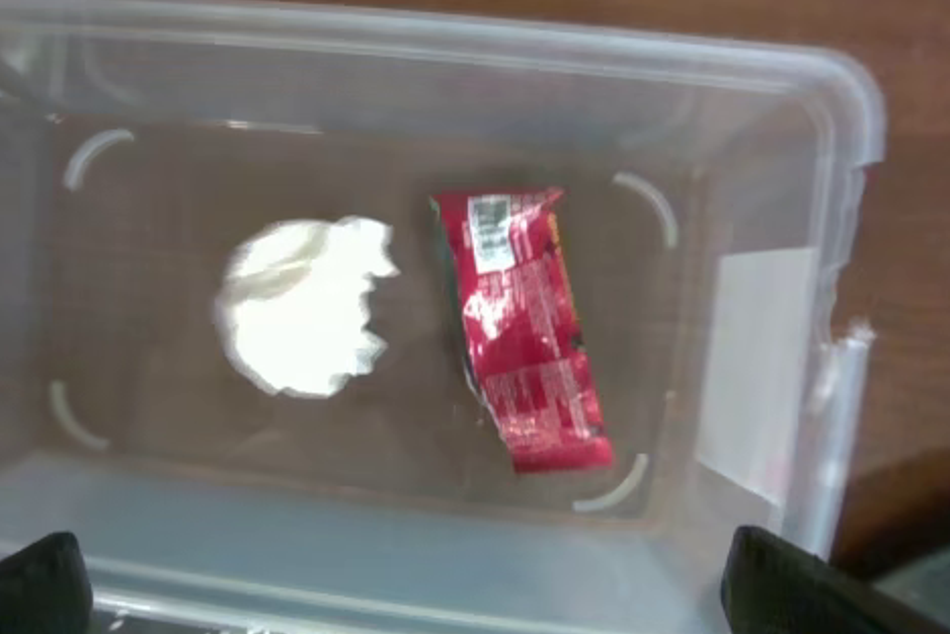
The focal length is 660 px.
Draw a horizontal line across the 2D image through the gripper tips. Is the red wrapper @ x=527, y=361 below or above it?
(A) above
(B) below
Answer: A
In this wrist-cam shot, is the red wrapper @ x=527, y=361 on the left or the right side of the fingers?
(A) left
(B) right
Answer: B
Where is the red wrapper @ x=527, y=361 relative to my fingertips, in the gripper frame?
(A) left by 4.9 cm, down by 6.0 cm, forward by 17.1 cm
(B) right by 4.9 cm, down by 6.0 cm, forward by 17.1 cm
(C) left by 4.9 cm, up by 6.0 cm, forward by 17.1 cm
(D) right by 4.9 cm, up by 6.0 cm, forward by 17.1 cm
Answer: B
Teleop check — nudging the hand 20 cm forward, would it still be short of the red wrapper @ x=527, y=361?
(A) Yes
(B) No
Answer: B
